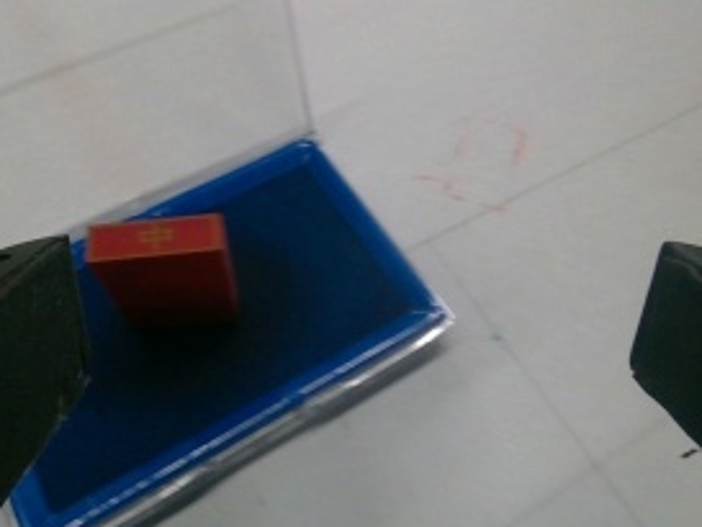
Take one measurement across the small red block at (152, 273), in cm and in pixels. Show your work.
Physical span ≈ 3.4 cm
Edges: (98, 279), (233, 266)
Span in pixels = √((233 - 98)² + (279 - 266)²) = 136 px
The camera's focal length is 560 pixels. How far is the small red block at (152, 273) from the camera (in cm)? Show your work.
Depth = focal length · physical span / span in pixels = 560 · 3.4 / 136 = 14.0 cm
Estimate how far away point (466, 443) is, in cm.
17.2
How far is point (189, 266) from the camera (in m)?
0.139
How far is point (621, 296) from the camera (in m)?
0.196
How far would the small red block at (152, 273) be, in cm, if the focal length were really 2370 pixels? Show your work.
Depth = focal length · physical span / span in pixels = 2370 · 3.4 / 136 = 59.2 cm
